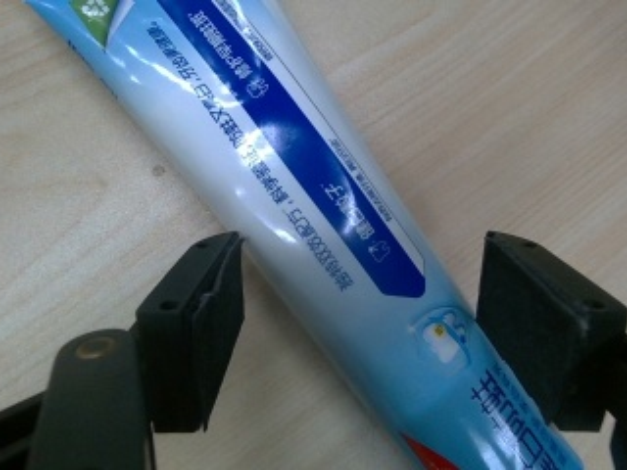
[request] So how far away from us is the spot at pixel [608, 112] in this picture (millimeters)?
[reply] 149 millimetres.
[request] please estimate depth for the spot at pixel [302, 169]
[millimeters]
[reply] 97 millimetres.
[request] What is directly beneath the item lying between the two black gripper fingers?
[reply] A light wood-grain surface is beneath it.
[request] how far away is the tube near [318, 196] from the camera in this shot
[millimeters]
[reply] 97 millimetres.
[request] The spot at pixel [557, 220] is less than 200 millimetres from camera, true?
[reply] Yes.
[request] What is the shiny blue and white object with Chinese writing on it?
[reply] It is a tube that looks like toothpaste.
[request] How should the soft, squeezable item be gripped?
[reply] Gently, without squeezing it hard.
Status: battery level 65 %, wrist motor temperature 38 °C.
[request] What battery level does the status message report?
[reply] The battery level is 65 %.
